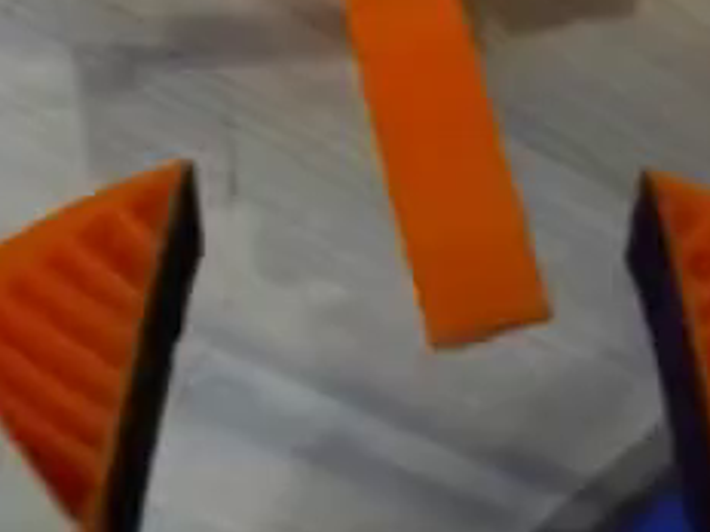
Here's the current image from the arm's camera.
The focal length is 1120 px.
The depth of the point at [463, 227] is 17.3 centimetres.
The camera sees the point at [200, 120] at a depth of 24.9 centimetres.
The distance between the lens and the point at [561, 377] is 29.9 centimetres.
